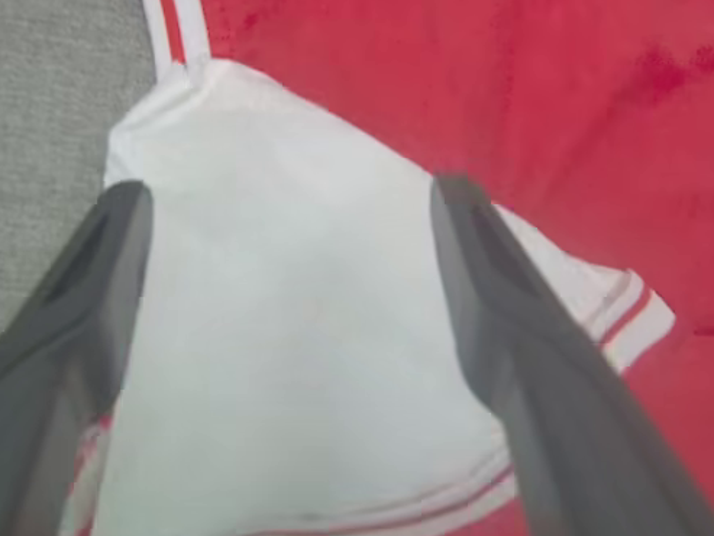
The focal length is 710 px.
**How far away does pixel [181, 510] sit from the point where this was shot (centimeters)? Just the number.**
16.0

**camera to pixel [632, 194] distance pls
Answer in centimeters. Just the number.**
22.3

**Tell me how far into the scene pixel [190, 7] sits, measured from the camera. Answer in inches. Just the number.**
7.1

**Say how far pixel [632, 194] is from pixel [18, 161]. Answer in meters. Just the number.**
0.177

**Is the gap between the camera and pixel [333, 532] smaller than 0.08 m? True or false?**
False.

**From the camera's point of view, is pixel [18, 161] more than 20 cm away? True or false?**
False.

